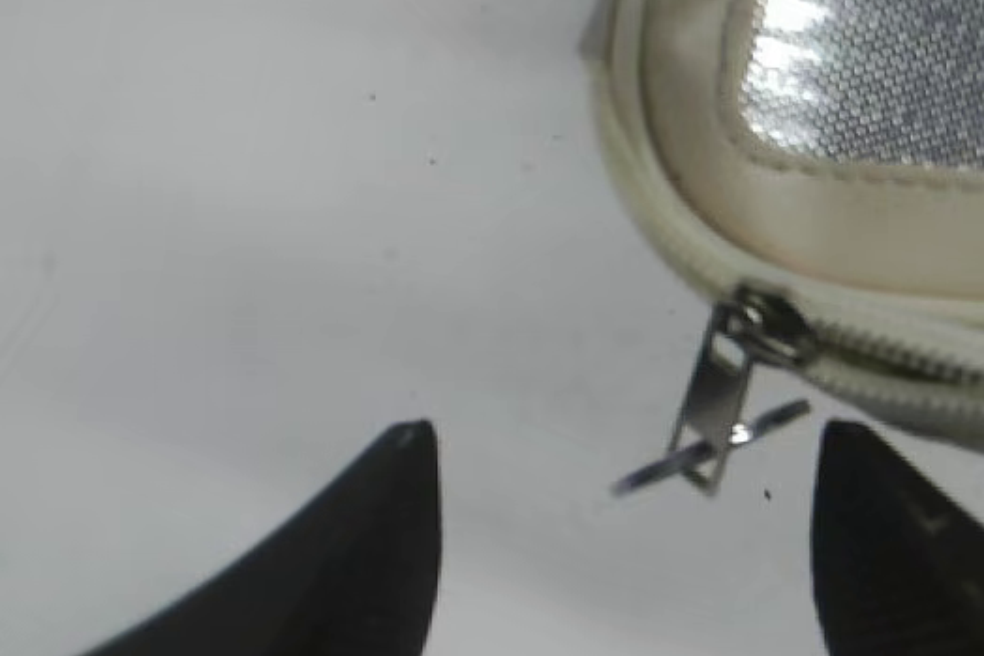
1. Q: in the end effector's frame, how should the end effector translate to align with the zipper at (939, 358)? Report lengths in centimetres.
3.4 cm right; 2.6 cm up
